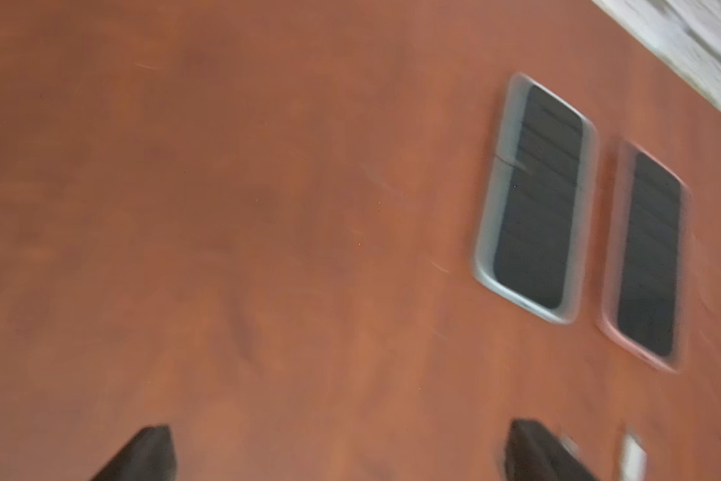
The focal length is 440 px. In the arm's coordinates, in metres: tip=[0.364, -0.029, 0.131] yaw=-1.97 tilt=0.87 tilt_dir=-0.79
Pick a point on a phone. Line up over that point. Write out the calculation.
Phone: pixel (533, 227)
Where the gripper would land: (240, 385)
Error right in the picture ~ 0.179 m
Error up in the picture ~ 0.080 m
Picture right, in the arm's axes = (cos(yaw), sin(yaw)) = (cos(-1.97), sin(-1.97)) = (-0.389, -0.921)
Picture up, in the arm's axes = (-sin(yaw), cos(yaw)) = (0.921, -0.389)
Move = error right * picture right + error up * picture up = 0.179 * (-0.389, -0.921) + 0.080 * (0.921, -0.389) = (0.004, -0.196) m
New position = tip + move = (0.364, -0.029) + (0.004, -0.196) = (0.368, -0.225) m
Distance to move = sqrt(0.004**2 + (-0.196)**2) = 0.196 m
Already lined up (within 0.02 m)? 0.196 >= 0.02, so no
